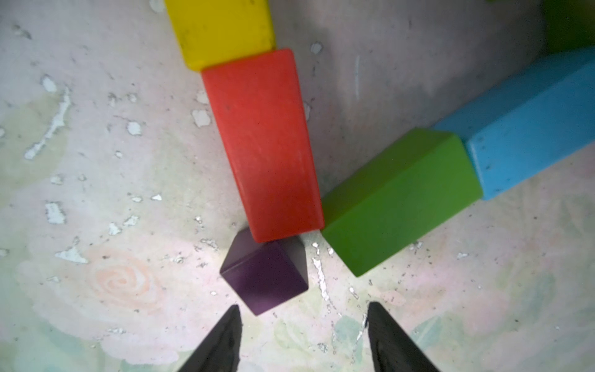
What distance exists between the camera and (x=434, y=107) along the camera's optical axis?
99mm

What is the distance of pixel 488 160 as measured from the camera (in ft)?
0.260

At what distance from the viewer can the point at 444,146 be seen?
3.02 inches

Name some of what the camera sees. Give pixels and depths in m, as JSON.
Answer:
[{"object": "purple cube", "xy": [267, 274], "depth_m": 0.091}]

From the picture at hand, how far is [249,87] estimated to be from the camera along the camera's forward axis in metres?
0.069

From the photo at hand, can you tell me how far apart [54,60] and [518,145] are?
184mm

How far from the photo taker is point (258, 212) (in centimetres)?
8.2

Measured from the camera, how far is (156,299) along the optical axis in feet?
0.418

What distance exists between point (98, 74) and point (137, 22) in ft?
0.087

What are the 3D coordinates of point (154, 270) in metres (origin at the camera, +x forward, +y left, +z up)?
(0.121, 0.083, -0.043)

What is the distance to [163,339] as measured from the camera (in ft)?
0.457

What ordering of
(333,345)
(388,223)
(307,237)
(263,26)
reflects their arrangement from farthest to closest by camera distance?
1. (333,345)
2. (307,237)
3. (388,223)
4. (263,26)

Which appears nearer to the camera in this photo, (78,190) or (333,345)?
(78,190)

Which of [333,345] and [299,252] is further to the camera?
[333,345]

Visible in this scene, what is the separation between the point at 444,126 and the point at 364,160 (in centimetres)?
3.7

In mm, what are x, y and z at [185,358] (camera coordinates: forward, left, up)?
(147, 80, -111)

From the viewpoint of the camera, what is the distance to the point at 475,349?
0.526 feet

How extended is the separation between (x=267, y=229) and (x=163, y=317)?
10.7cm
